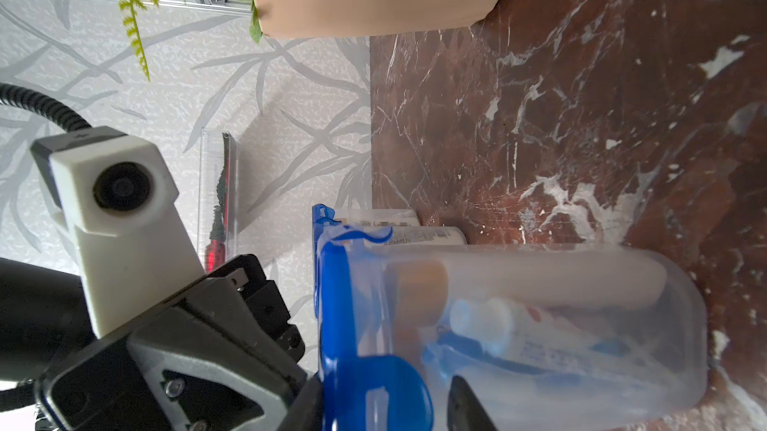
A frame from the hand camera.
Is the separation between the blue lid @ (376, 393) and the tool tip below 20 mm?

Yep

